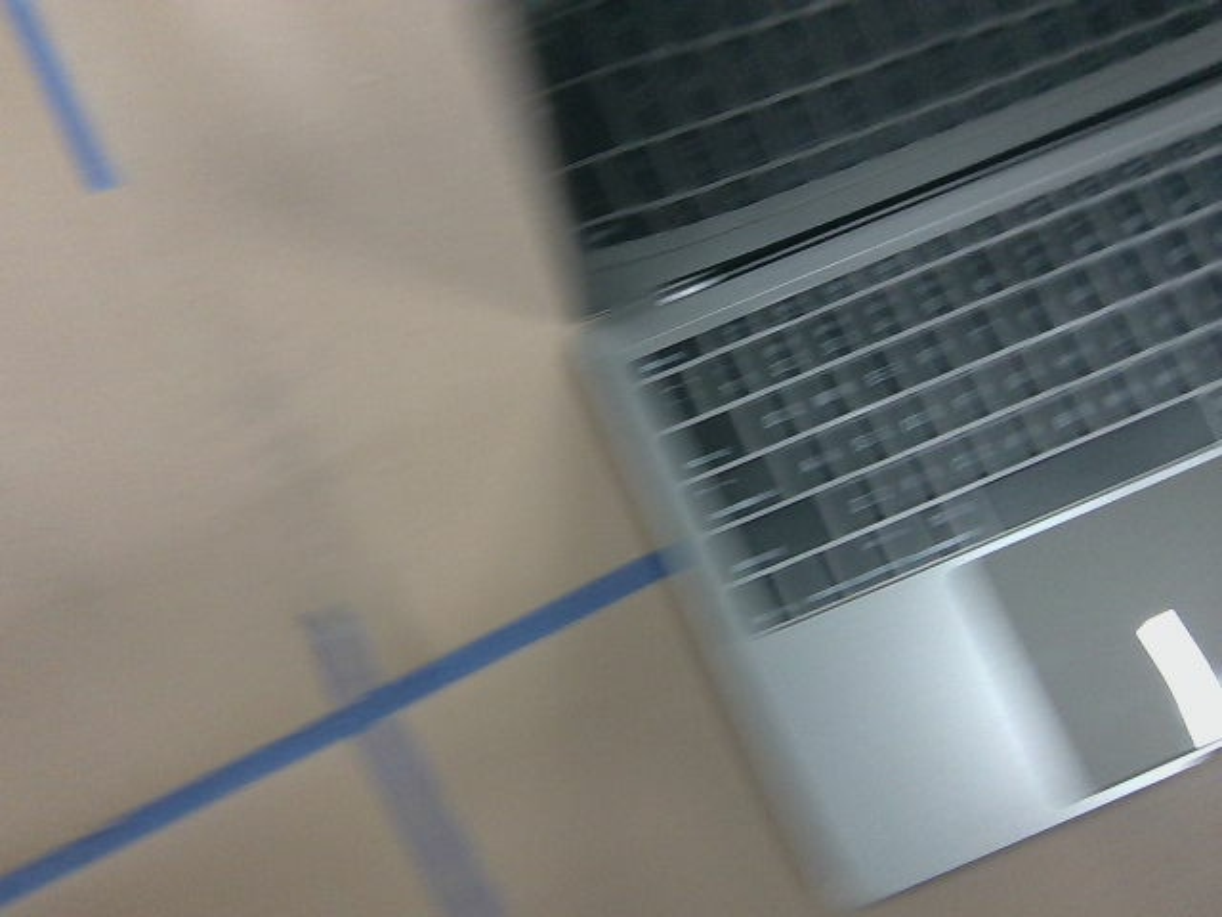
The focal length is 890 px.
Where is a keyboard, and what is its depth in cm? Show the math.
Pixel: (1003, 371)
Opposite edges: (923, 243), (1036, 519)
Span in the image = √((1036 − 923)² + (519 − 243)²) = 298 px
Real span ≈ 10.4 cm
Depth = focal length × real span ÷ span in the image = 890 × 10.4 ÷ 298 = 31.1 cm
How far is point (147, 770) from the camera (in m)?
0.30
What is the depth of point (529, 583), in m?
0.31
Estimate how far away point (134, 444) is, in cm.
31.4
